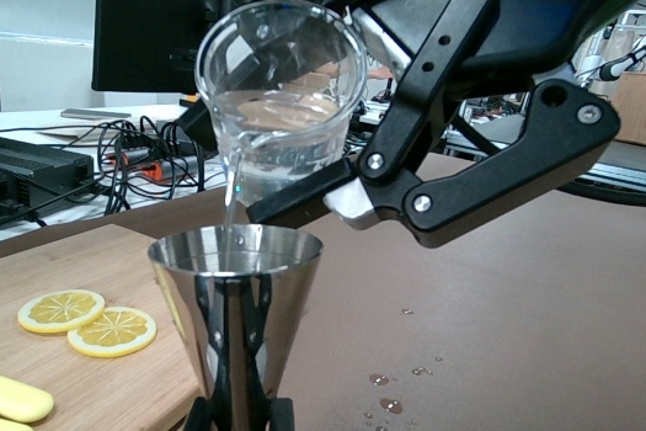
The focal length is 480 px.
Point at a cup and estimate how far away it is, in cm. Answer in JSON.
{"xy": [281, 70], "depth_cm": 17.2}
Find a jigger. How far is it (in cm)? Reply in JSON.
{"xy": [236, 286], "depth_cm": 10.8}
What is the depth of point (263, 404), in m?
0.13
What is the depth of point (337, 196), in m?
0.18
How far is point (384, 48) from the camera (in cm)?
18.3
